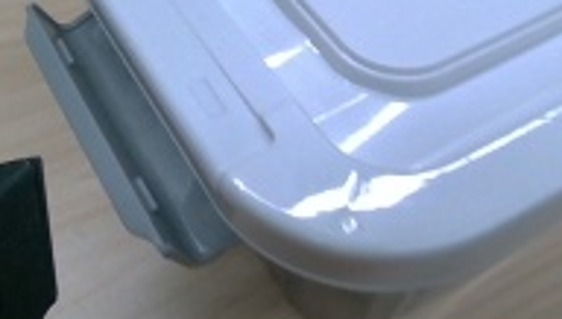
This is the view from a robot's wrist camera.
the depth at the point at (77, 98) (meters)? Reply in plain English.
Maybe 0.160 metres.
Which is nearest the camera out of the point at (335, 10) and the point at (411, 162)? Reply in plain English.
The point at (411, 162) is the nearer one.
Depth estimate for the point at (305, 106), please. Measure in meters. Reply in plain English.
Depth: 0.138 metres.
